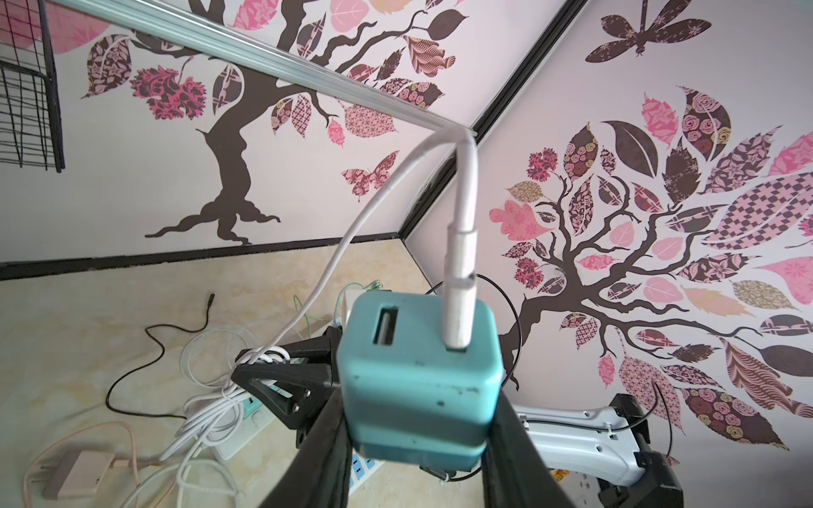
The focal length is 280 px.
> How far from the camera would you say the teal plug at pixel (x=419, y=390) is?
65mm.
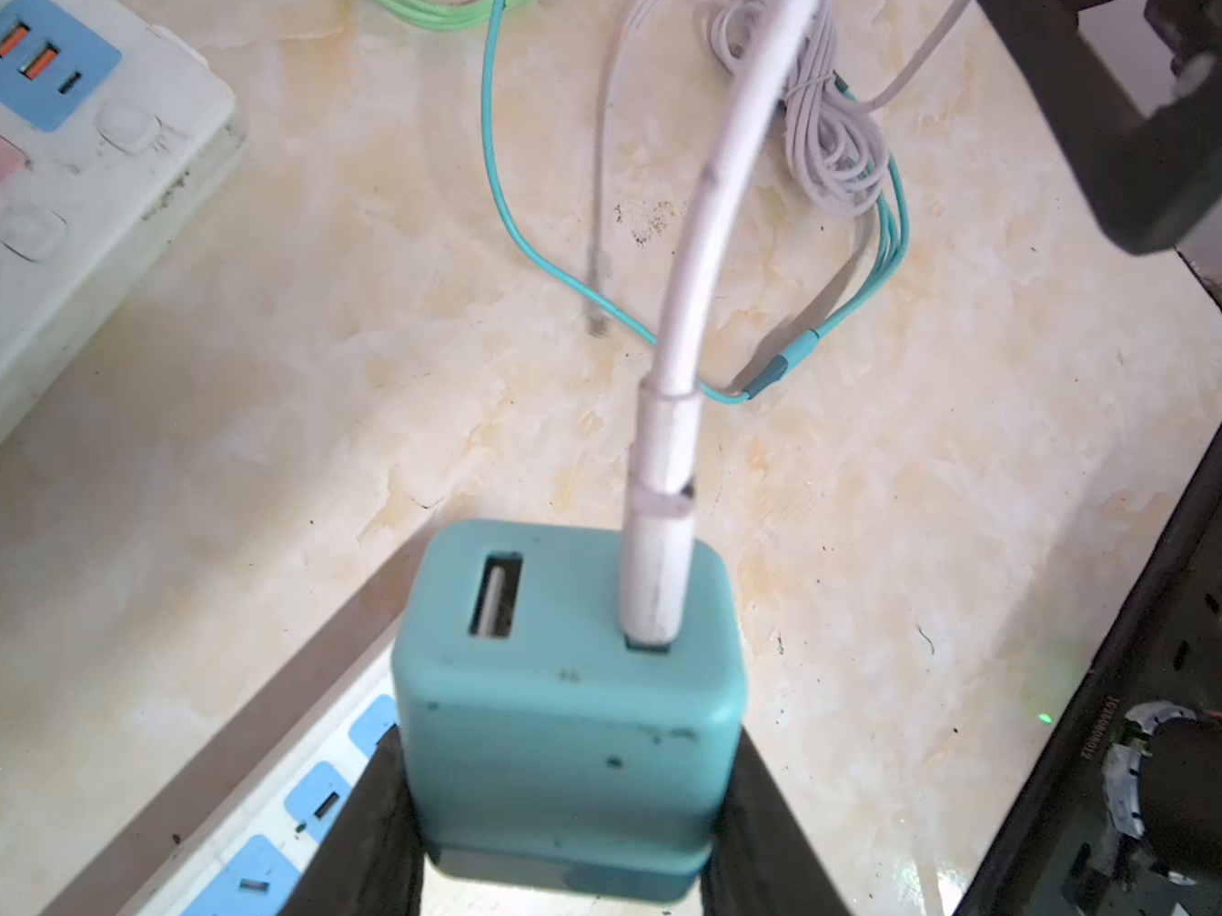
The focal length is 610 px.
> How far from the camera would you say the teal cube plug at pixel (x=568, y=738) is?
66mm.
